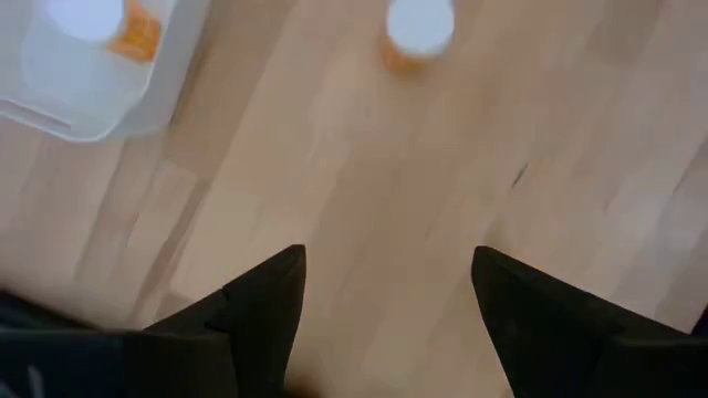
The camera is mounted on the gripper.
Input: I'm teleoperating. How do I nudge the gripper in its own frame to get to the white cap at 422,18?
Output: Right by 3.4 cm, up by 9.1 cm and forward by 17.5 cm
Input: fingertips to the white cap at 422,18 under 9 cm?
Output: No
